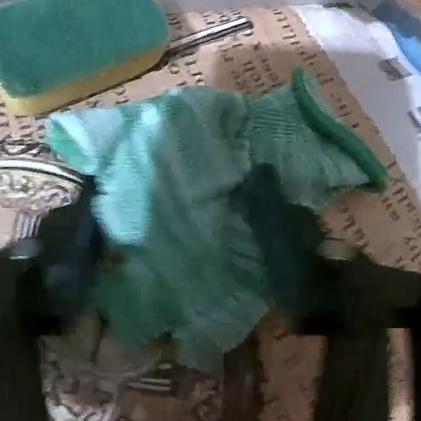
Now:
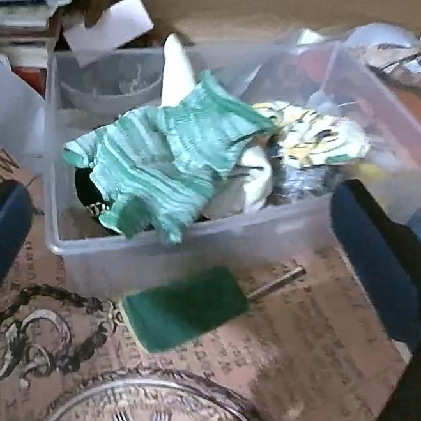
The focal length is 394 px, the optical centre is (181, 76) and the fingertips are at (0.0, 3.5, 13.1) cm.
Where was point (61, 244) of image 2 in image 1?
out of view
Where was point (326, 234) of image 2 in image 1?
out of view
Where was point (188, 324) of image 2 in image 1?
[78, 56]
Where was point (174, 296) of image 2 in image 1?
[56, 8]
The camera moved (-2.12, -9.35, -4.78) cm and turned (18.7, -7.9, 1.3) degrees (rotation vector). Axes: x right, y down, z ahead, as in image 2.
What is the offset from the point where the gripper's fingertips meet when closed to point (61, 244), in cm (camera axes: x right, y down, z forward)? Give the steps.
Match in image 1: out of view, so can't triangulate
Depth by eye ≈ 15.7 cm
Right of the camera ≈ -5.3 cm
Down from the camera ≈ 7.4 cm
From the fingertips = (right, down, depth) - fingertips = (-5.3, 7.4, 15.7) - (0.0, 3.5, 13.1) = (-5.3, 3.9, 2.6) cm
Would closing now pinch that exact spot? no
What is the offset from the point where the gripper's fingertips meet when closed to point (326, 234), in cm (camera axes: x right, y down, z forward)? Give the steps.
Match in image 1: out of view, so can't triangulate
Depth by eye ≈ 22.7 cm
Right of the camera ≈ 9.4 cm
Down from the camera ≈ 10.2 cm
From the fingertips = (right, down, depth) - fingertips = (9.4, 10.2, 22.7) - (0.0, 3.5, 13.1) = (9.4, 6.7, 9.6) cm
Would closing now pinch that exact spot? no
